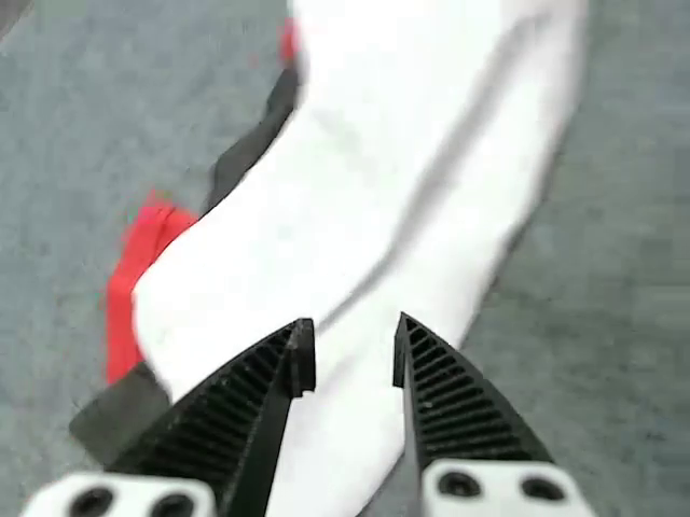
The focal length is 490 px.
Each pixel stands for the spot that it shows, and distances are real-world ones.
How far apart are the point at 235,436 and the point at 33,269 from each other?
0.267 m

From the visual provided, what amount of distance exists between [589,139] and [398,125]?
97 mm

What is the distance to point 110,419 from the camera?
0.912 feet

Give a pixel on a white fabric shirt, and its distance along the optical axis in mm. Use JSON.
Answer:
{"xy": [399, 173], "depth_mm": 263}

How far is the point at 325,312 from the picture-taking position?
0.861ft

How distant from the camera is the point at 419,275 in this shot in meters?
0.258

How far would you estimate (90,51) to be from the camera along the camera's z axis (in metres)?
0.307

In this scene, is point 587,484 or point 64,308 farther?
point 64,308

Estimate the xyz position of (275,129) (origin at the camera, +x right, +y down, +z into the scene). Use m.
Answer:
(-0.031, -0.070, 0.279)

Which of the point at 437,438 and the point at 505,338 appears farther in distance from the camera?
the point at 505,338

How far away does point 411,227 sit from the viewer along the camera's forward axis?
0.856 feet

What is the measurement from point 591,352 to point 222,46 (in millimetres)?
262

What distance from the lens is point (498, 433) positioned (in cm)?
8.8

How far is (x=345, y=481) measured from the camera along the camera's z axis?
9.86 inches

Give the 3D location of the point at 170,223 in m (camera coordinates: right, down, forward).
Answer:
(-0.093, -0.018, 0.287)

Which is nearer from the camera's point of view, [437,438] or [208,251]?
[437,438]

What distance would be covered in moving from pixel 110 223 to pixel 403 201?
174 mm

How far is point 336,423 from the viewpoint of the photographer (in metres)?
0.254
